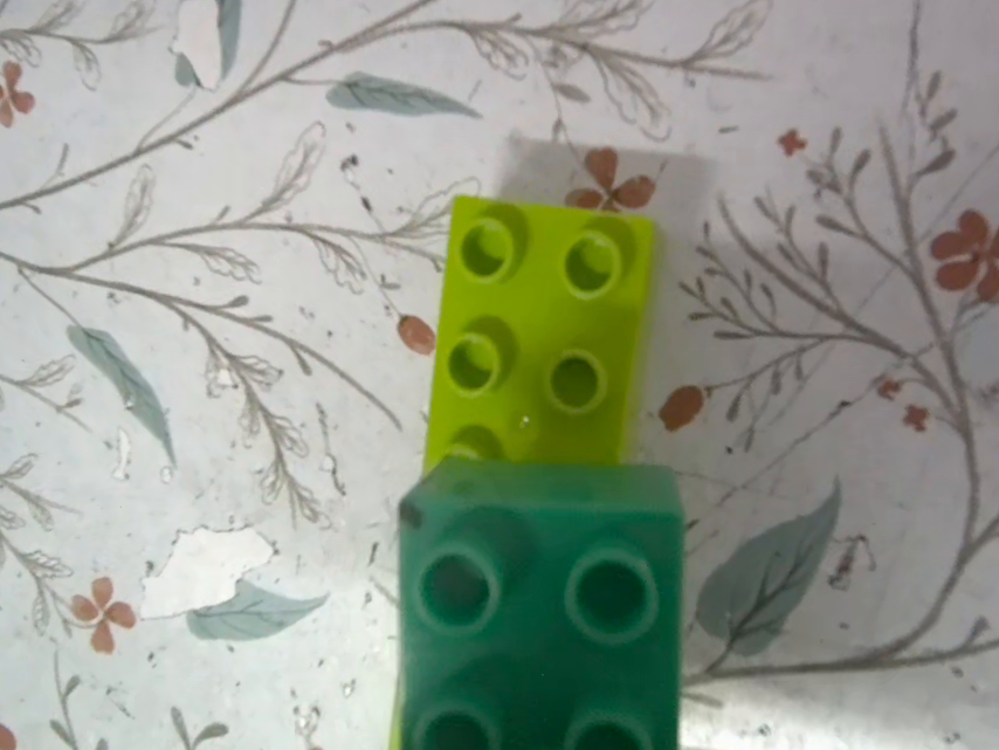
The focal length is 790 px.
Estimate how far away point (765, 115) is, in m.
0.129
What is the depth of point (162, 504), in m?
0.162
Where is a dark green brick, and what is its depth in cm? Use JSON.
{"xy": [538, 713], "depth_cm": 8.8}
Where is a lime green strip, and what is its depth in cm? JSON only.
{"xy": [544, 324], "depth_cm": 12.2}
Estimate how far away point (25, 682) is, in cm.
17.4
